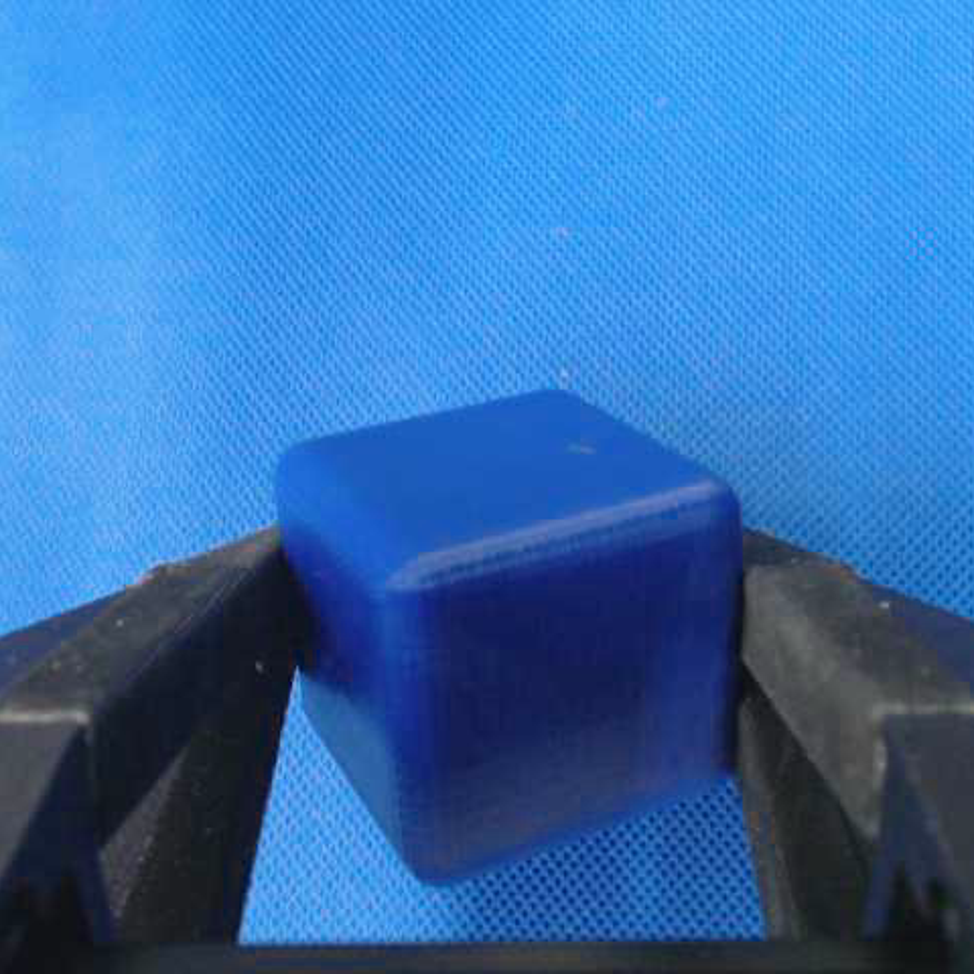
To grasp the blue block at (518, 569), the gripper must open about 4.7 centimeters.
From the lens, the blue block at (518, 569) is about 11.3 centimeters away.
